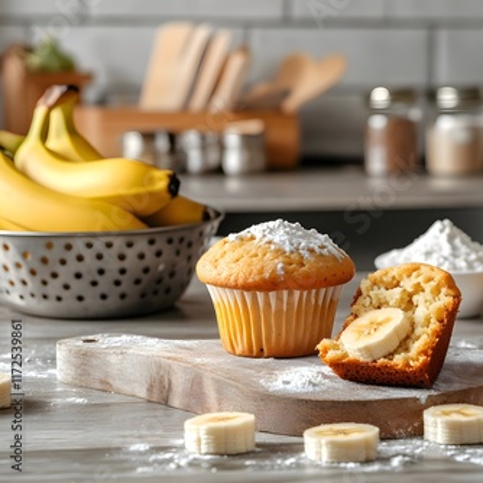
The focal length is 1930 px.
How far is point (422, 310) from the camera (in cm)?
103.1
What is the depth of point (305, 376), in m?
1.026
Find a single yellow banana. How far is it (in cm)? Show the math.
Pixel: (96, 174)
Edges: (25, 140), (167, 203)
Apparent size = √((167 − 25)² + (203 − 140)²) = 155 px
Physical size ≈ 9.7 cm
Depth = focal length × physical size ÷ apparent size = 1930 × 9.7 ÷ 155 = 120.8 cm
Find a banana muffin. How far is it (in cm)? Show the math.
Pixel: (275, 288)
Edges: (214, 307), (353, 263)
Apparent size = √((353 − 214)² + (307 − 263)²) = 146 px
Physical size ≈ 8.1 cm
Depth = focal length × physical size ÷ apparent size = 1930 × 8.1 ÷ 146 = 107.1 cm
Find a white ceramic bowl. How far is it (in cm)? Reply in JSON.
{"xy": [473, 285], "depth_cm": 122.2}
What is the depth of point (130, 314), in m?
1.240
